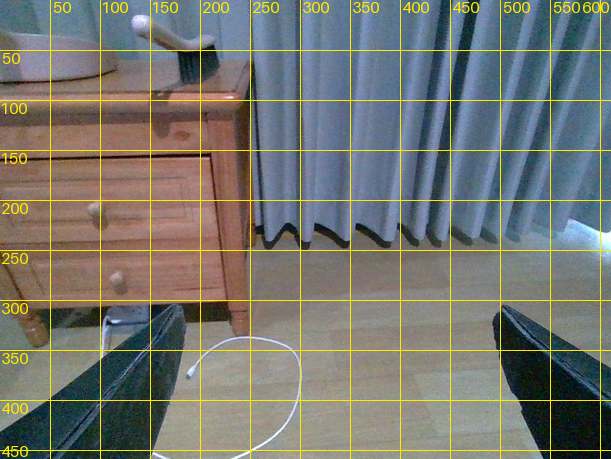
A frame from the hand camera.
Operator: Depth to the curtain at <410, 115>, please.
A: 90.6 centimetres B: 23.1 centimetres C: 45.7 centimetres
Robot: A: 90.6 centimetres
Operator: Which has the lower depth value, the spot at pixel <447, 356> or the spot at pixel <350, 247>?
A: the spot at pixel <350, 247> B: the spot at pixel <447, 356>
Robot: B: the spot at pixel <447, 356>
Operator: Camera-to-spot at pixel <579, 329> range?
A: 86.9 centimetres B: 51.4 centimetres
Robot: A: 86.9 centimetres
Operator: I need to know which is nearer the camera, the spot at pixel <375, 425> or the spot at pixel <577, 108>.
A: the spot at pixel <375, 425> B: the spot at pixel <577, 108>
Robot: A: the spot at pixel <375, 425>
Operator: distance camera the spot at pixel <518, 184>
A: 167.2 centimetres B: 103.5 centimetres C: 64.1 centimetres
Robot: B: 103.5 centimetres
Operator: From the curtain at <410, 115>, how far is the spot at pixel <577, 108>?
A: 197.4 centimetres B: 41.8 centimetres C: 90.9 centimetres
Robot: B: 41.8 centimetres
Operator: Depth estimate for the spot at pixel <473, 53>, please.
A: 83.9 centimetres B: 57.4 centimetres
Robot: A: 83.9 centimetres
